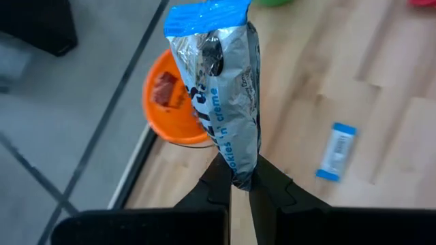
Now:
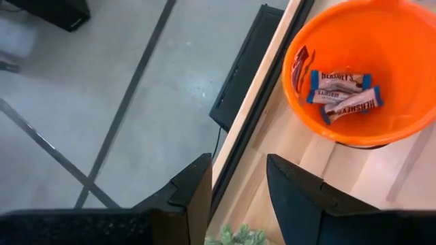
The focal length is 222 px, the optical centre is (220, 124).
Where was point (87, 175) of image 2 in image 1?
[63, 191]
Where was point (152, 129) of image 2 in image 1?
[126, 147]
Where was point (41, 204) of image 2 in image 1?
[16, 222]
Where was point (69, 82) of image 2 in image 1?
[55, 102]
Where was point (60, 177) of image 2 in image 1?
[37, 194]
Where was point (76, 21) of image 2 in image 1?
[63, 48]
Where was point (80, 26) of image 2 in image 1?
[67, 51]
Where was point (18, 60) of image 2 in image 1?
[9, 82]
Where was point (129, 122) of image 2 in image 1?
[106, 140]
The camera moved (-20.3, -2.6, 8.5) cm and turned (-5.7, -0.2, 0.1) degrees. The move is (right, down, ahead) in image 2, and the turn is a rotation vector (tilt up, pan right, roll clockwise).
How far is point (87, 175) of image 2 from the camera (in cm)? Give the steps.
Same point in image 1: (63, 191)
Lens distortion: small
With the camera's turn undone = (63, 191) rotated by (5.7, 0.2, -0.1) degrees = (68, 168)
Disparity in x = 68 − 87 = -19 px
Pixels from centre = 68 − 220 = -152 px
Depth = (focal length × move right − pixels from centre × move ahead) ÷ disparity = (222 × (-20.3) − (-152) × 8.5) ÷ (-19) = (-4506.6 − (-1292)) ÷ (-19) = -3214.6 ÷ (-19) = 169.2 cm
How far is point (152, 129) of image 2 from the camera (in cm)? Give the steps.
Same point in image 1: (126, 147)
Lens distortion: small
With the camera's turn undone = (126, 147) rotated by (5.7, 0.2, -0.1) degrees = (127, 125)
Disparity in x = 127 − 152 = -25 px
Pixels from centre = 127 − 220 = -93 px
Depth = (focal length × move right − pixels from centre × move ahead) ÷ disparity = (222 × (-20.3) − (-93) × 8.5) ÷ (-25) = (-4506.6 − (-790.5)) ÷ (-25) = -3716.1 ÷ (-25) = 148.6 cm
